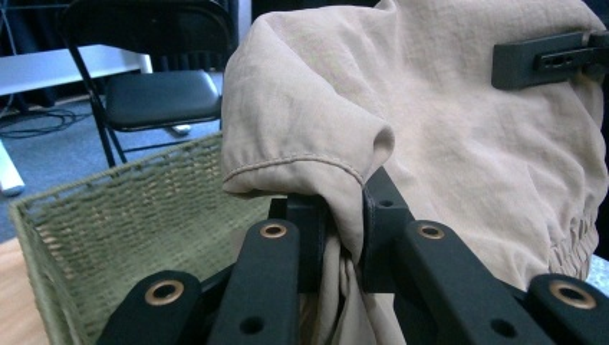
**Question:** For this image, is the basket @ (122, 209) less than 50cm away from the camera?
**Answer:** Yep

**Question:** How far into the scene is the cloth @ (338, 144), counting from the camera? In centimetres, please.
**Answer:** 8.6cm

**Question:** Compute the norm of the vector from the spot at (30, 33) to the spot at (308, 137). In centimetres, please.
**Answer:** 198.4cm

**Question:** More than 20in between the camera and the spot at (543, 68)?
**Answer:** Nope

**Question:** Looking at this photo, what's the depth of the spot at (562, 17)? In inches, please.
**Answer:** 7.0in

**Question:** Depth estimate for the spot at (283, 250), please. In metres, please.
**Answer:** 0.068m

